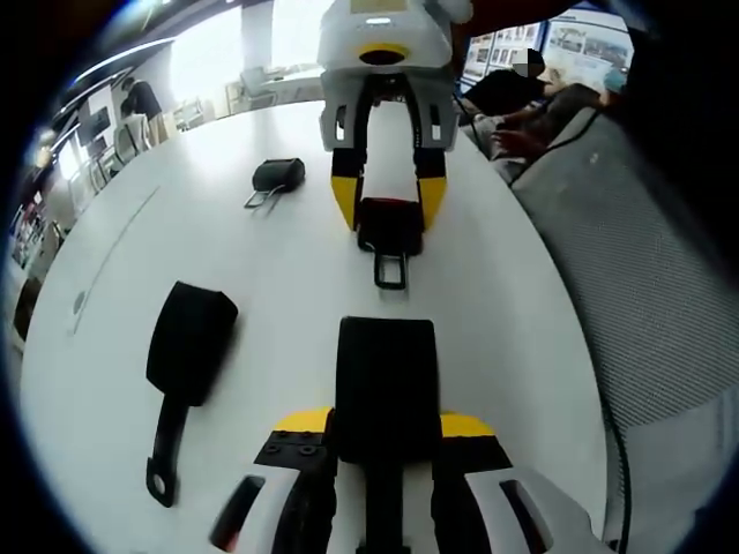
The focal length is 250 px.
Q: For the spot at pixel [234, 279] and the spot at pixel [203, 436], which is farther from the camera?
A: spot at pixel [234, 279]
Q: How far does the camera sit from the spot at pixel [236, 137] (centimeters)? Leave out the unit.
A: 34.5
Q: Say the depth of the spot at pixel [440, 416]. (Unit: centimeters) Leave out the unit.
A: 9.7
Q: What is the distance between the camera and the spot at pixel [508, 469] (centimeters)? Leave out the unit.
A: 5.4
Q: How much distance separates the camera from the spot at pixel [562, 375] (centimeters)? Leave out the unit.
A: 13.8
